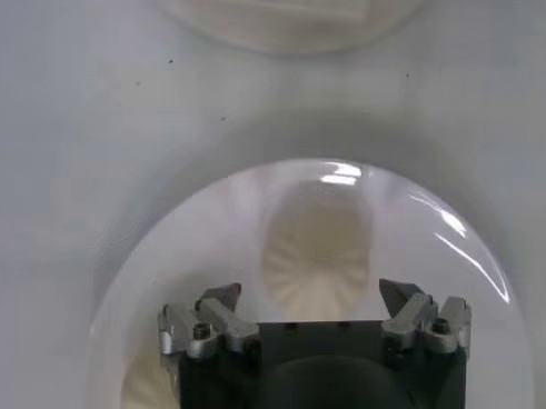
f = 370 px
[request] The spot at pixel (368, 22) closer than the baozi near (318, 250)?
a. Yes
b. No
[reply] b
